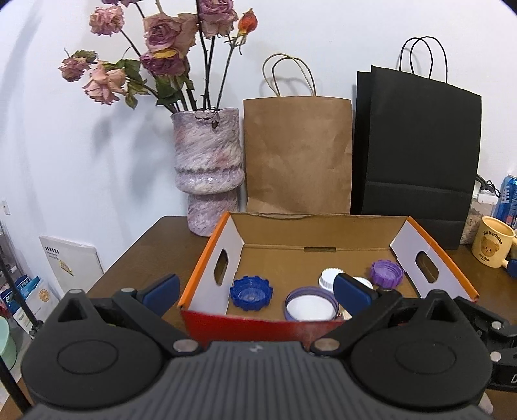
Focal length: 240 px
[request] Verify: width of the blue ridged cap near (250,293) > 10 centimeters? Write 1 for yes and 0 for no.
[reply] 0
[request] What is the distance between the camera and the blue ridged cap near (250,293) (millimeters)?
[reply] approximately 295 millimeters
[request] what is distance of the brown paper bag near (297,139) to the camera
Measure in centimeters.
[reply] approximately 41.7 centimeters
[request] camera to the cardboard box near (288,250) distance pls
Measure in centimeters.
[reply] approximately 42.0 centimeters
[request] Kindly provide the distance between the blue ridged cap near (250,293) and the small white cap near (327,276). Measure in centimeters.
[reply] approximately 11.3 centimeters
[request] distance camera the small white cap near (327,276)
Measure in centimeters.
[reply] approximately 32.6 centimeters
